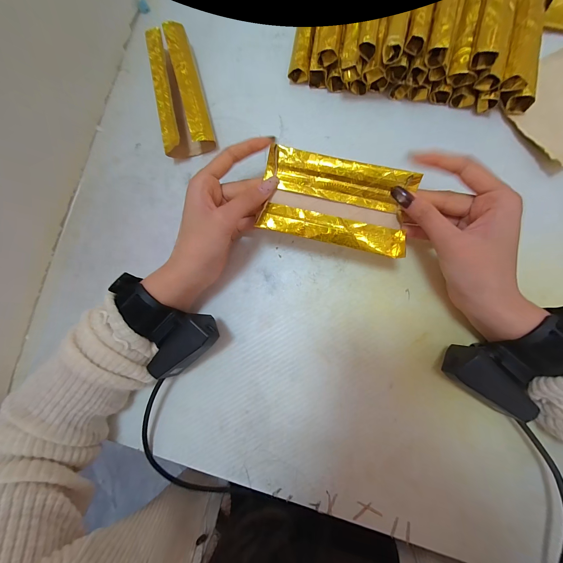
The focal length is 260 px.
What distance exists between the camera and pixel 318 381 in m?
0.256

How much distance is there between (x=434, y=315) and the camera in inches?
9.86

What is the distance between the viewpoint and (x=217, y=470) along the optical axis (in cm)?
25.9

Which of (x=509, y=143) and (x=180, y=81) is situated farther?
(x=180, y=81)

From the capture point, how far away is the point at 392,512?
0.236 meters

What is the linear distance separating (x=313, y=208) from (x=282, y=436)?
224 millimetres

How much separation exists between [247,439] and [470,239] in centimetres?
26.8

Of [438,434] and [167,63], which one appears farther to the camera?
[167,63]

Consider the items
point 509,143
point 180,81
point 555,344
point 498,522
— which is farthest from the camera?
point 180,81

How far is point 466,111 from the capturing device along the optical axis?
273 millimetres

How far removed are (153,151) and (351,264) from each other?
0.891 feet

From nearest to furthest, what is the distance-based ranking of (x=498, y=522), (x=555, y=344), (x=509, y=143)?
(x=555, y=344)
(x=498, y=522)
(x=509, y=143)

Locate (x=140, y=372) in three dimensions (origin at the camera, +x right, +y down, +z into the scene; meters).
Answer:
(-0.129, 0.083, 0.234)

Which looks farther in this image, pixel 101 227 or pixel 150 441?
pixel 101 227

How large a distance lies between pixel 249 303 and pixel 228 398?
101mm

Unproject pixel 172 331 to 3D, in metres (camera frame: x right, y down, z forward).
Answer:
(-0.100, 0.046, 0.235)

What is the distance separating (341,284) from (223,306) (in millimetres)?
127

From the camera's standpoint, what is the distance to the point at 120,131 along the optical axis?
1.044 ft

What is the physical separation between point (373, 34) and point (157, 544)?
489 mm

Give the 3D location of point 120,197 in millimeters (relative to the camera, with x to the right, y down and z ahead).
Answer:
(-188, -98, 299)

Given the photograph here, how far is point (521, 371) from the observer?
0.205 metres

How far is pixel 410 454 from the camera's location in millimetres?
241

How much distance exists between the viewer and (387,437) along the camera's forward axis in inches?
9.62
